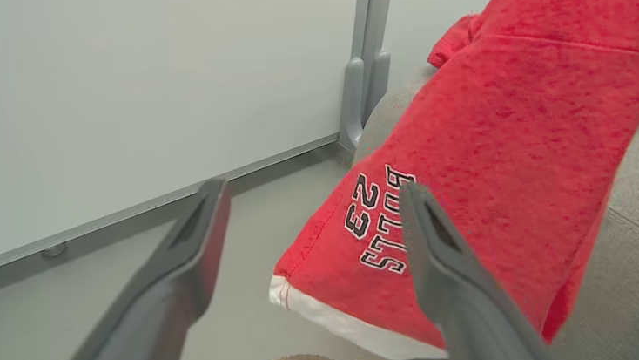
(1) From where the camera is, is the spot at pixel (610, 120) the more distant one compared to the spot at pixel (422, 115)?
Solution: No
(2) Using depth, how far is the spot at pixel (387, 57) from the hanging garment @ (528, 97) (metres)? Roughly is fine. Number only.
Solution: 0.70
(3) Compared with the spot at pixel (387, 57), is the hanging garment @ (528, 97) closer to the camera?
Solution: Yes
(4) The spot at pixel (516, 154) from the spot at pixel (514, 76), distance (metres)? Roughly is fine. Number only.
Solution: 0.04
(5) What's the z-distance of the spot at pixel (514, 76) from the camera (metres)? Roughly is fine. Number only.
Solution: 0.19
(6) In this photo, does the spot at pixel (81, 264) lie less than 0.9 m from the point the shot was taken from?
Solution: Yes
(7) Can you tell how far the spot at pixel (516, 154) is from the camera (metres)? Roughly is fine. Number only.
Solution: 0.20
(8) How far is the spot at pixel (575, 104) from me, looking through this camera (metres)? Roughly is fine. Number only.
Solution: 0.19
